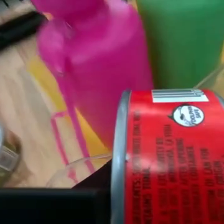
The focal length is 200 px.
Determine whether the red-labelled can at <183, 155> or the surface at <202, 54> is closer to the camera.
The red-labelled can at <183, 155>.
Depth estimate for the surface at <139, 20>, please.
About 0.139 m.
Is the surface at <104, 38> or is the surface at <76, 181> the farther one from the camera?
The surface at <76, 181>.
